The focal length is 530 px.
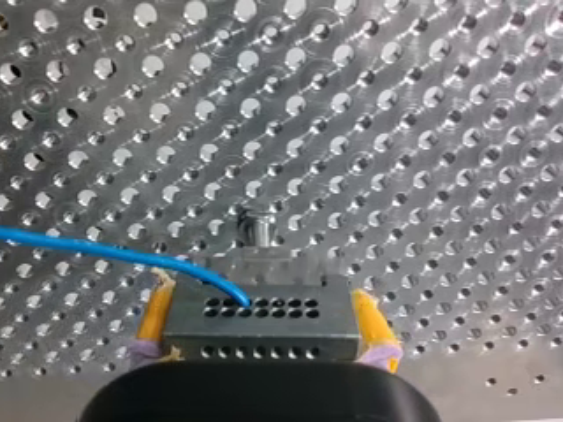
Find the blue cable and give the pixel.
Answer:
[30, 236]

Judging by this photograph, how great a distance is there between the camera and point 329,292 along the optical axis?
0.125 m

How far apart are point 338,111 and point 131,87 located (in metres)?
0.089

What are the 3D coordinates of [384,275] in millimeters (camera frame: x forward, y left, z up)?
(276, -53, -33)

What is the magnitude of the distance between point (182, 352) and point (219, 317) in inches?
0.43

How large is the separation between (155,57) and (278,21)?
0.170ft

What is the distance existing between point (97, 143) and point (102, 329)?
4.24 inches

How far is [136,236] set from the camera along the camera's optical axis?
0.842 ft

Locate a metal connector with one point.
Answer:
[259, 317]

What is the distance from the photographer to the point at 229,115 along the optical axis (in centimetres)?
23.0

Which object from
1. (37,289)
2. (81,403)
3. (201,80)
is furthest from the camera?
(81,403)

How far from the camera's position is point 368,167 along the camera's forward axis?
24.7cm

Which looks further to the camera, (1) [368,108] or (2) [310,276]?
(1) [368,108]

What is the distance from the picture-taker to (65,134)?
0.751 feet

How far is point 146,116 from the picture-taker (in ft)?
0.748

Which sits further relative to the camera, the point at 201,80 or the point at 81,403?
the point at 81,403

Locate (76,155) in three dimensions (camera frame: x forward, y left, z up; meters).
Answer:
(0.234, 0.092, 0.025)

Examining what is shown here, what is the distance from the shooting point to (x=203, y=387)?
0.081 m

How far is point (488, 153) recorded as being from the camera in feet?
0.814
